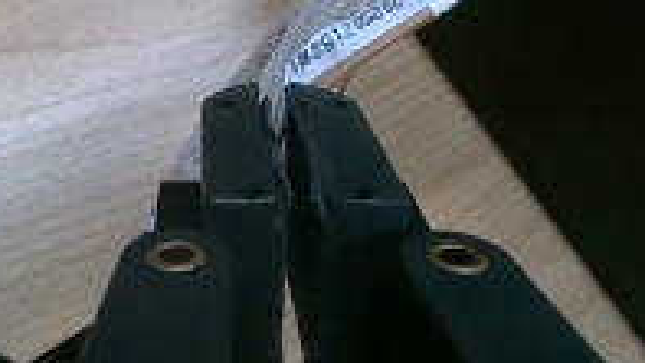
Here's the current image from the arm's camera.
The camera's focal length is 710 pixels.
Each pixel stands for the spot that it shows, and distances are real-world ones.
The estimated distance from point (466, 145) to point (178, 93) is sixty-six millimetres.
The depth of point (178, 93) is one hundred forty-seven millimetres.
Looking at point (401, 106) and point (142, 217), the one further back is point (401, 106).
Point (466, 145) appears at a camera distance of one hundred sixty-seven millimetres.
